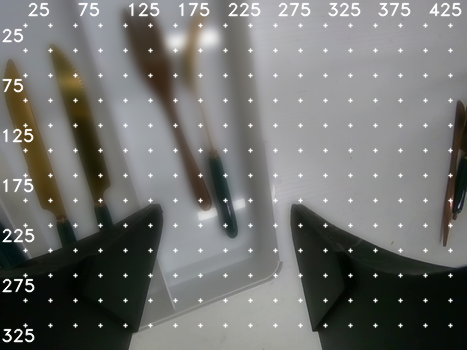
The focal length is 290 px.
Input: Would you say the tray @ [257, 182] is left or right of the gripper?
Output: Confirmed: right.
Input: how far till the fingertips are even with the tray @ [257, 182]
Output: 3.4 inches from the fingertips.
